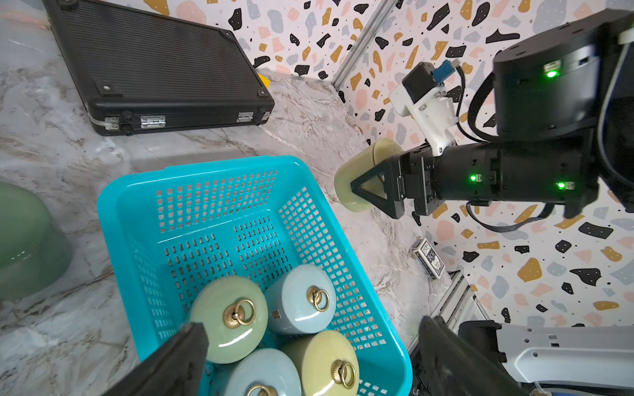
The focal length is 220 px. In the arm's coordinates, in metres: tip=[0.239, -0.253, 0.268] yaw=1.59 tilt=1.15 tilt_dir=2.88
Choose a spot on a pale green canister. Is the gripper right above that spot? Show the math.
Pale green canister: at (228, 318)
Where the gripper would land: (224, 352)
Offset right in the picture ~ -0.003 m
Offset up in the picture ~ 0.026 m
Picture right, in the arm's axes = (cos(yaw), sin(yaw)) = (cos(1.59), sin(1.59)) = (-0.019, 1.000)
Picture up, in the arm's axes = (-sin(yaw), cos(yaw)) = (-1.000, -0.019)
Move = offset right * picture right + offset up * picture up = -0.003 * (-0.019, 1.000) + 0.026 * (-1.000, -0.019) = (-0.026, -0.003) m
Goal = tip + move = (0.239, -0.253) + (-0.026, -0.003) = (0.213, -0.256) m
Distance to move = sqrt((-0.026)**2 + (-0.003)**2) = 0.026 m
Lined up (within 0.02 m)? 0.026 >= 0.02, so no
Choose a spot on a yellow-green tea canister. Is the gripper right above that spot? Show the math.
Yellow-green tea canister: at (353, 168)
Where the gripper would land: (224, 352)
Offset right in the picture ~ 0.119 m
Offset up in the picture ~ 0.214 m
Picture right, in the arm's axes = (cos(yaw), sin(yaw)) = (cos(1.59), sin(1.59)) = (-0.019, 1.000)
Picture up, in the arm's axes = (-sin(yaw), cos(yaw)) = (-1.000, -0.019)
Move = offset right * picture right + offset up * picture up = 0.119 * (-0.019, 1.000) + 0.214 * (-1.000, -0.019) = (-0.216, 0.115) m
Goal = tip + move = (0.239, -0.253) + (-0.216, 0.115) = (0.023, -0.138) m
Distance to move = sqrt((-0.216)**2 + 0.115**2) = 0.245 m
Lined up (within 0.02 m)? 0.245 >= 0.02, so no
